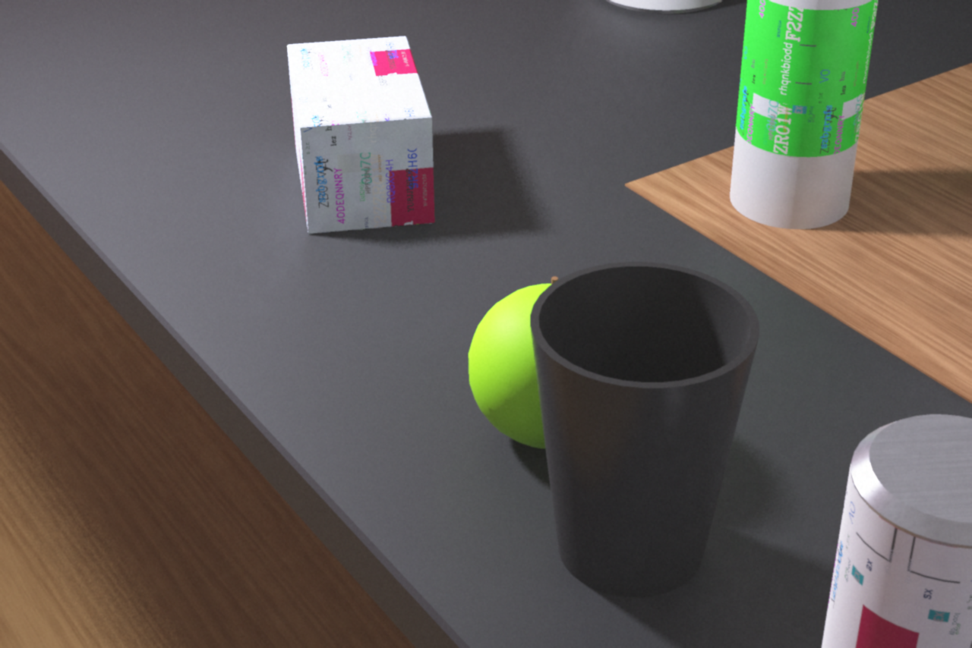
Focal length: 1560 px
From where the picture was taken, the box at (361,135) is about 747 millimetres away.
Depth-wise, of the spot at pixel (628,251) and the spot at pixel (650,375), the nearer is the spot at pixel (650,375).
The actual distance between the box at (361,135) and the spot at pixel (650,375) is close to 239 millimetres.
